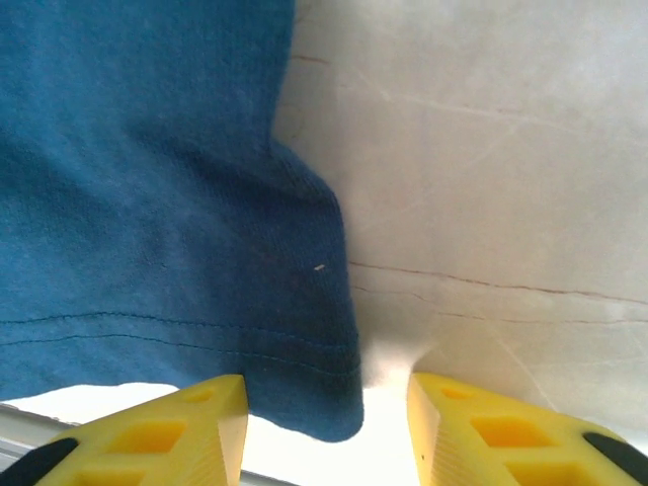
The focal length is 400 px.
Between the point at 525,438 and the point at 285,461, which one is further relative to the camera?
the point at 285,461

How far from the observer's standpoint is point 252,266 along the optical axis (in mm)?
82

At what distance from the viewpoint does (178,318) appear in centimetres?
9.5

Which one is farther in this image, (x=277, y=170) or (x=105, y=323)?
(x=105, y=323)

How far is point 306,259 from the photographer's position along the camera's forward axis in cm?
7.8

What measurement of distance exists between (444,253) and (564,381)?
1.51 inches

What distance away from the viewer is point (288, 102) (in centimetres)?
6.6

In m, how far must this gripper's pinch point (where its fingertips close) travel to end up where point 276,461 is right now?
0.053

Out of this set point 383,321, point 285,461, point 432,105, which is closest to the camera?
point 432,105

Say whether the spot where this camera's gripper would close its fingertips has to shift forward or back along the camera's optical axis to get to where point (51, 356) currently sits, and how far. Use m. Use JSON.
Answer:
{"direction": "forward", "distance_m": 0.020}

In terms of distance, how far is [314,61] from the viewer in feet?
0.201

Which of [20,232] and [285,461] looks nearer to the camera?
[20,232]

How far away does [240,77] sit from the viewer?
2.55 inches

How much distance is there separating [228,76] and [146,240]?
4.1 cm

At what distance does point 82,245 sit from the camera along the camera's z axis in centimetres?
9.0

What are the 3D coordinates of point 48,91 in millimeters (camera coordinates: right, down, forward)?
(-51, -29, 74)

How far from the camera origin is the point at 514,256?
0.227ft

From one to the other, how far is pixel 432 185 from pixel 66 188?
7.6 centimetres

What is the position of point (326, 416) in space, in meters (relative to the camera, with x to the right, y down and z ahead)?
(0.002, 0.042, 0.097)

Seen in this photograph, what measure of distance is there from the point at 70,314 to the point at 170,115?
0.067 m

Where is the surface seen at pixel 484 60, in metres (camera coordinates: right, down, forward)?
(0.023, -0.026, 0.055)

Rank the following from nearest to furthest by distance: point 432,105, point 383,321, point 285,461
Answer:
1. point 432,105
2. point 383,321
3. point 285,461

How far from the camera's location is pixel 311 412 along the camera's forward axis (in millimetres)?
97

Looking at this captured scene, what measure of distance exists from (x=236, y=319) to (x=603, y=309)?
7.3 cm

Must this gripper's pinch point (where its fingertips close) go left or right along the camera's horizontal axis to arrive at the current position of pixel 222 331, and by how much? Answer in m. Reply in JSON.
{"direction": "left", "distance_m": 0.024}

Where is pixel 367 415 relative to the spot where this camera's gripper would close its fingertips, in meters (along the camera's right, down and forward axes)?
(0.011, 0.010, 0.012)

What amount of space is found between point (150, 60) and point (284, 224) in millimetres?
36
